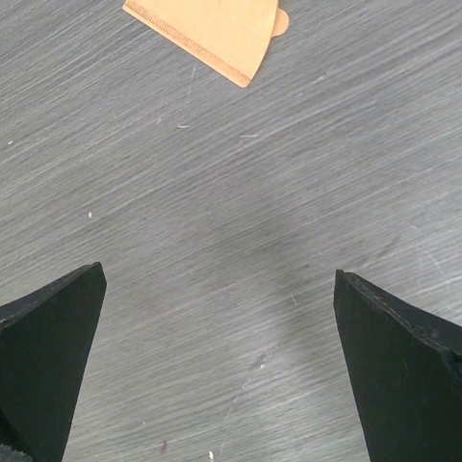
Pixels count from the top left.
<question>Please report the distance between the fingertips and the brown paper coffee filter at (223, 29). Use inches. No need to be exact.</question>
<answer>8 in away.</answer>
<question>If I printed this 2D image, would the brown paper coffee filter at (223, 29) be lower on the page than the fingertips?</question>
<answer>No.</answer>
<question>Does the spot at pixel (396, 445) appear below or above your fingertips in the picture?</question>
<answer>In the picture, the spot at pixel (396, 445) is below the fingertips.</answer>
